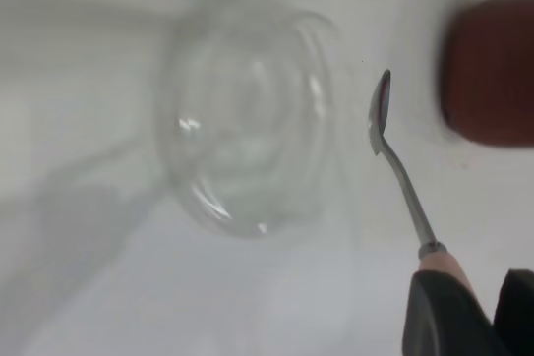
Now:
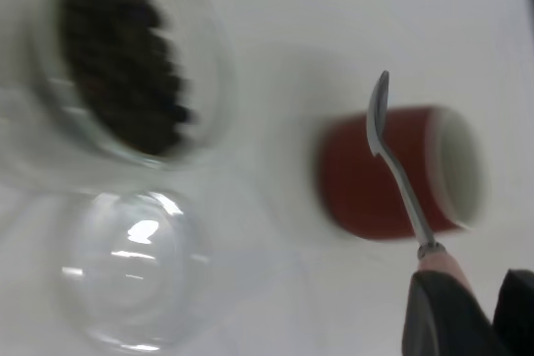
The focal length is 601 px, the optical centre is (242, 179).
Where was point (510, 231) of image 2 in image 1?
out of view
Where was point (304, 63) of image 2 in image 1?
out of view
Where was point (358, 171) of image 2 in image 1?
[520, 59]
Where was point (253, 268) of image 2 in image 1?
[373, 160]
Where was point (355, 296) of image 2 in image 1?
[455, 215]
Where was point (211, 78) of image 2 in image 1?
out of view
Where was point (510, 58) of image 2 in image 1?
out of view
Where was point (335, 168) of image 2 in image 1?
[486, 53]
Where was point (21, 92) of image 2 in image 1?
out of view
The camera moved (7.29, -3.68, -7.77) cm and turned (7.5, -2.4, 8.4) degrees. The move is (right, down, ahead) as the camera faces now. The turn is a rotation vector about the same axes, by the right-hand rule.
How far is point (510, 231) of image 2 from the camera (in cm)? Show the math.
Match in image 1: out of view, so can't triangulate
Depth ≈ 70.5 cm
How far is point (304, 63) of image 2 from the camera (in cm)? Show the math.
Match in image 1: out of view, so can't triangulate
Depth ≈ 44.4 cm
